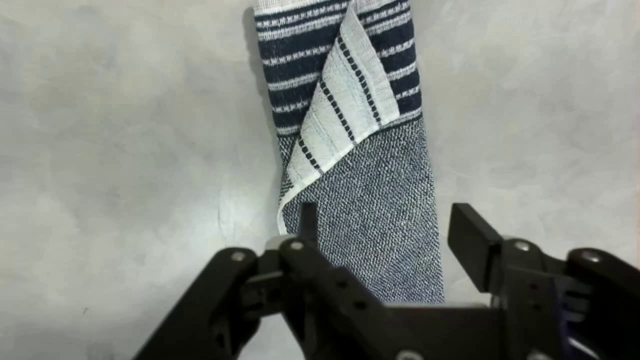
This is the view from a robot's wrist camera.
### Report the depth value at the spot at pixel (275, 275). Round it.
~11 cm

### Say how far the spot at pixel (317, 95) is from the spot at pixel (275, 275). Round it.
~21 cm

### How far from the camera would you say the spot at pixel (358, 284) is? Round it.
~10 cm

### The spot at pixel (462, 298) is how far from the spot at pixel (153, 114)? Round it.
~38 cm

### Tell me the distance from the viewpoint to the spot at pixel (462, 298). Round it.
~43 cm

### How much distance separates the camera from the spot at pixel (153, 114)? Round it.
~31 cm

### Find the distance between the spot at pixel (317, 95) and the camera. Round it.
~30 cm

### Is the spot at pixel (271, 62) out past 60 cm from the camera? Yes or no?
No

